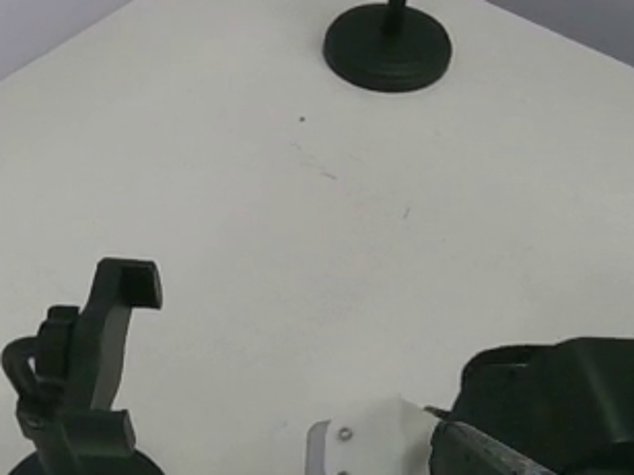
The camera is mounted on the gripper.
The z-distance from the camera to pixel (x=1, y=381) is 0.50 m.
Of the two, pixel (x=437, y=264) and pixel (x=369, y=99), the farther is pixel (x=369, y=99).
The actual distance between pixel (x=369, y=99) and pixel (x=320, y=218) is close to 0.15 m.
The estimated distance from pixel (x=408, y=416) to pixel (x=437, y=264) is 0.29 m.
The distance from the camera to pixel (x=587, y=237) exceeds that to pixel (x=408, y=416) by 0.31 m.
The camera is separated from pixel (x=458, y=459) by 0.13 m.
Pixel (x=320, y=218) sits 0.62 m from the camera.
